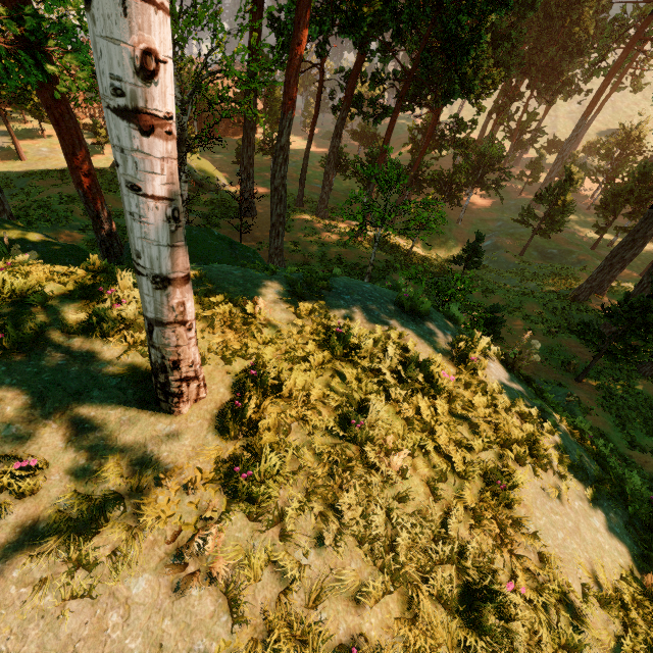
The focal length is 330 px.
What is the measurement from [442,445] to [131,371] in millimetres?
3792

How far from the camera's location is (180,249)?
2.52 meters

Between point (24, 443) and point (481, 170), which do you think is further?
point (481, 170)

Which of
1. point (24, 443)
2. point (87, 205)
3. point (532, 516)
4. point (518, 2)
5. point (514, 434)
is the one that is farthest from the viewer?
point (518, 2)

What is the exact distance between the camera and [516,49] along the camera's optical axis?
3231cm

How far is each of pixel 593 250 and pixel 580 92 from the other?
30.5 meters

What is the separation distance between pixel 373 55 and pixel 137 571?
95.8 ft

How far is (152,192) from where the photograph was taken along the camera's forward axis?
2178mm

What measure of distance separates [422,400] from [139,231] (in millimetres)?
3791

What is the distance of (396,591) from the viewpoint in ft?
9.23

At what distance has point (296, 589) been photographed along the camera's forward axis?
2.63 m

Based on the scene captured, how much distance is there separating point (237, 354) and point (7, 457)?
7.42 ft

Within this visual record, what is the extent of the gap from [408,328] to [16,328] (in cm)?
533

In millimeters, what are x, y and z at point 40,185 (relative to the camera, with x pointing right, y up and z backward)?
(-22174, 10949, -25297)

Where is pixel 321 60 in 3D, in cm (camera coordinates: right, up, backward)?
(-36, 2076, -2550)

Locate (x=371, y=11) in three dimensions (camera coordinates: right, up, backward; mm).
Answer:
(2347, 16269, -16875)

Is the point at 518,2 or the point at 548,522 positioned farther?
the point at 518,2

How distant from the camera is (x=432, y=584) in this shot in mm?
2830

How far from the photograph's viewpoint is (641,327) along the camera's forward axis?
48.0 feet

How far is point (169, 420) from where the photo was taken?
11.2 ft

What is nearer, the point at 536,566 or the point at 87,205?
the point at 536,566

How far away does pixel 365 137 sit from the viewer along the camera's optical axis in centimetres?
4859

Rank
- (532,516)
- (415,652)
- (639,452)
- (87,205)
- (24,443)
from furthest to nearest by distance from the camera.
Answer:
(639,452) > (87,205) > (532,516) > (24,443) > (415,652)
